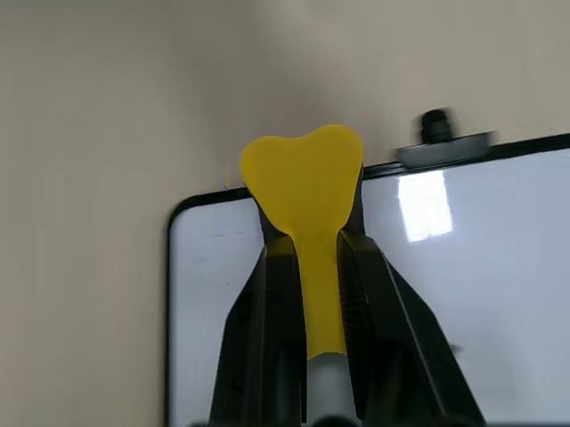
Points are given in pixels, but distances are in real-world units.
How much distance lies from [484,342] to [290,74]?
0.404 ft

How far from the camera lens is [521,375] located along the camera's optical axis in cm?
10.4

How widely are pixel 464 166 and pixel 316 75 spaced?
6.9 centimetres

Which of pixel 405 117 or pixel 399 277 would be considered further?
pixel 405 117

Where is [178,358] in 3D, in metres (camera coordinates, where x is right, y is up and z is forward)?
(-0.037, -0.053, 0.127)

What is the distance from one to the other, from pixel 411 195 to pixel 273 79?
77 millimetres

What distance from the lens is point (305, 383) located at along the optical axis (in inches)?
2.68

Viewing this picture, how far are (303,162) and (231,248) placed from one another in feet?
0.165

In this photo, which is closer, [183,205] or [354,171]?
[354,171]

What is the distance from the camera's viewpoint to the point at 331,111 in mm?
141

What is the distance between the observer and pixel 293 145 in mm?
98

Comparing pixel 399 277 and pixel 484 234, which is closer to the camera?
pixel 399 277

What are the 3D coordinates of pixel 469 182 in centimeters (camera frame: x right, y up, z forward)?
(6.5, 1.0, 11.9)

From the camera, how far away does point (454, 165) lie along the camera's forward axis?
0.122m

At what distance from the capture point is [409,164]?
12.3 centimetres

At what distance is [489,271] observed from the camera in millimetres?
112

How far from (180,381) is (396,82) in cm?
14.0

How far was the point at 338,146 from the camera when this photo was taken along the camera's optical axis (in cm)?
9.9

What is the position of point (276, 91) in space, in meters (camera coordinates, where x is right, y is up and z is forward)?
(-0.002, 0.052, 0.150)

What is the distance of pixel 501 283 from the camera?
4.35 inches
